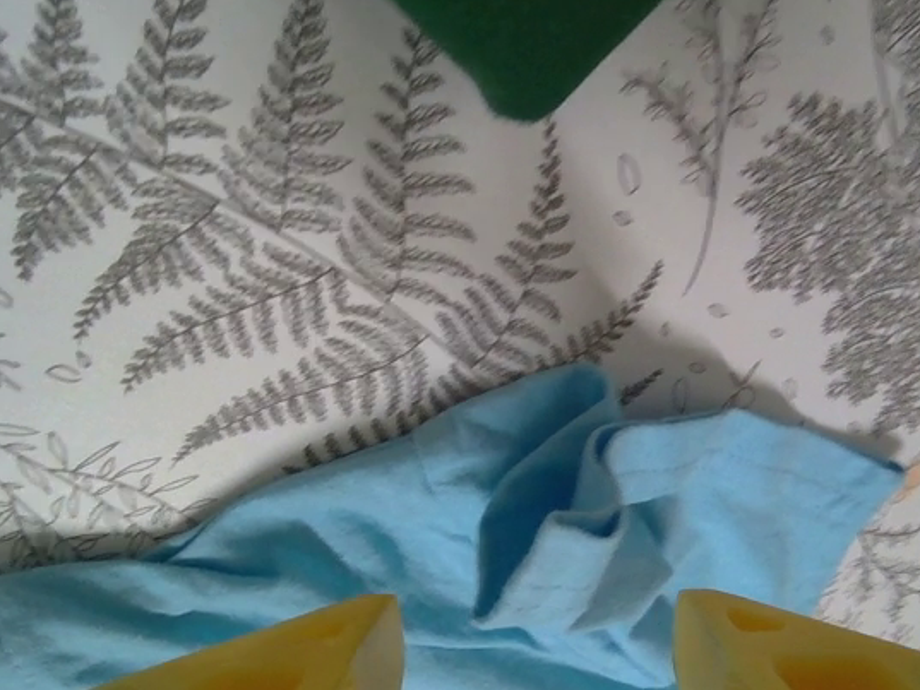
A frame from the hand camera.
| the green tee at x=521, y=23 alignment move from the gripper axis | left 0.3 centimetres / up 7.6 centimetres |
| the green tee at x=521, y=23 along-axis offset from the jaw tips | 4.1 centimetres |
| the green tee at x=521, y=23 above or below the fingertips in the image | above |
